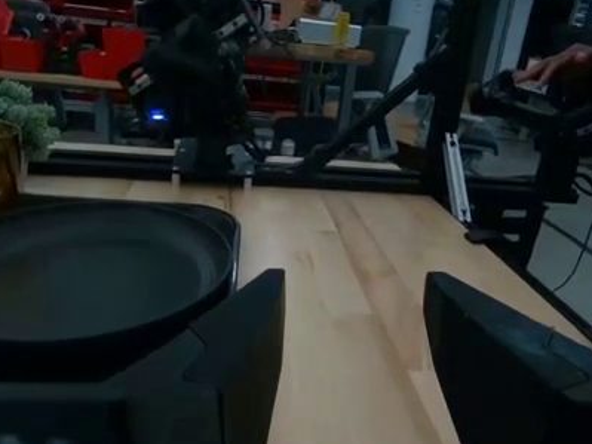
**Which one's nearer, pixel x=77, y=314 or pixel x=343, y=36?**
pixel x=77, y=314

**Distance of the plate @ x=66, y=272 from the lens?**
44.6 centimeters

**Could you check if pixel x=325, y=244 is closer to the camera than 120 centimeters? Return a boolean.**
true

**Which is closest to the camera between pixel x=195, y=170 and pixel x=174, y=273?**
pixel x=174, y=273

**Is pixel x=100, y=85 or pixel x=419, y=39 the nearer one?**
pixel x=100, y=85

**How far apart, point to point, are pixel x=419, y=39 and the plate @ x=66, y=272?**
483.4 centimeters

